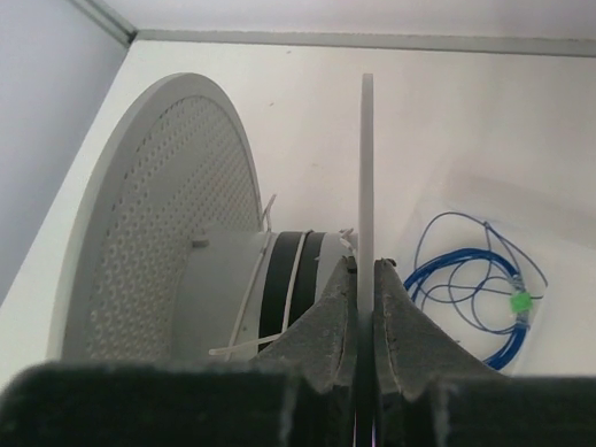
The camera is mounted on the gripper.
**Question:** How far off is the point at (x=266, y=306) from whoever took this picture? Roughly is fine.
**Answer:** Around 6 in

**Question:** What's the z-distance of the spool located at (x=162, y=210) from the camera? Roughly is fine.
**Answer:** Around 6 in

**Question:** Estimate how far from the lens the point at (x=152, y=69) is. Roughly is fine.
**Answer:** Around 34 in

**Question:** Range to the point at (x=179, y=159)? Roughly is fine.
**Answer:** Around 6 in

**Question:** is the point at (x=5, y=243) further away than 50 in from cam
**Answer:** No

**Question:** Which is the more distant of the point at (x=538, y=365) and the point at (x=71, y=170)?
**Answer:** The point at (x=71, y=170)

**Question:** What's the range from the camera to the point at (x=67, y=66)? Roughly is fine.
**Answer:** Around 35 in

